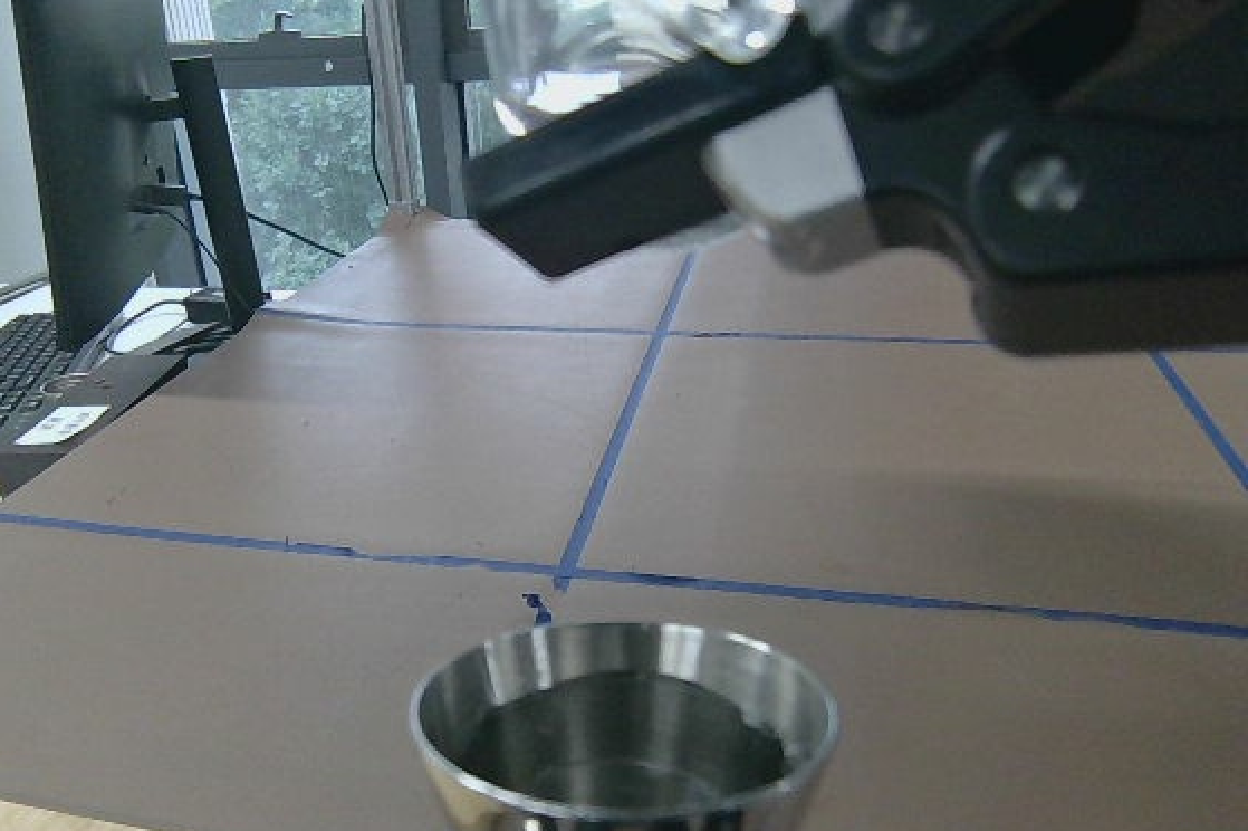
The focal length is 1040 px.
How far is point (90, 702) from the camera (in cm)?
51.3
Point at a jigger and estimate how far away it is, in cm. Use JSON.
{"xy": [626, 769], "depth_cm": 14.9}
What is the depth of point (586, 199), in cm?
10.7
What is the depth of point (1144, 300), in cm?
8.4
